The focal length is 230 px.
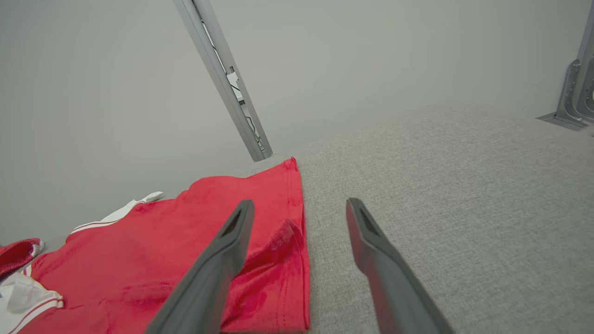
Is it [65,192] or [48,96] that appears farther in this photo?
[65,192]

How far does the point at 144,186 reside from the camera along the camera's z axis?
0.707m

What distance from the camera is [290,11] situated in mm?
528

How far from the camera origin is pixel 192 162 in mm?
686

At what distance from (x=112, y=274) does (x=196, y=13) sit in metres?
0.560

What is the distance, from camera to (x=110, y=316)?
19.0cm

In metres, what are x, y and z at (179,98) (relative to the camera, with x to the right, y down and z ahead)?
(-0.306, -0.227, 0.594)

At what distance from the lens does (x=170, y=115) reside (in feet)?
2.005

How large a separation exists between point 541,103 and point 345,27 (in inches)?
27.66

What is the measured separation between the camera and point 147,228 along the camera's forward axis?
12.14 inches

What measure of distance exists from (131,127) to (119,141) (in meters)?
0.057

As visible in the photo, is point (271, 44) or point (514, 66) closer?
point (271, 44)

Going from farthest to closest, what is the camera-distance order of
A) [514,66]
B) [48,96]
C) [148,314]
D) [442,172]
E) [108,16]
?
[514,66] → [48,96] → [108,16] → [442,172] → [148,314]

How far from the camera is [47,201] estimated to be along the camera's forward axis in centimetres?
69.0

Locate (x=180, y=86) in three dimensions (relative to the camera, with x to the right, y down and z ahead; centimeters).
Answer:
(-29.7, -25.3, 57.9)

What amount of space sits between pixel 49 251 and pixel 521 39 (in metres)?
1.197

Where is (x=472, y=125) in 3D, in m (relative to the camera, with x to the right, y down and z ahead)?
(0.228, -0.077, 0.292)

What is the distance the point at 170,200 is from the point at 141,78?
403mm

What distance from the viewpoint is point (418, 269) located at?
6.29 inches

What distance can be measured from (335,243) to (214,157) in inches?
22.86

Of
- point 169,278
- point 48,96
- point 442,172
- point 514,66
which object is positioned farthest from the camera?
point 514,66

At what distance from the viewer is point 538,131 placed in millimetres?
244

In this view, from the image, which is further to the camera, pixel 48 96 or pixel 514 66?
pixel 514 66
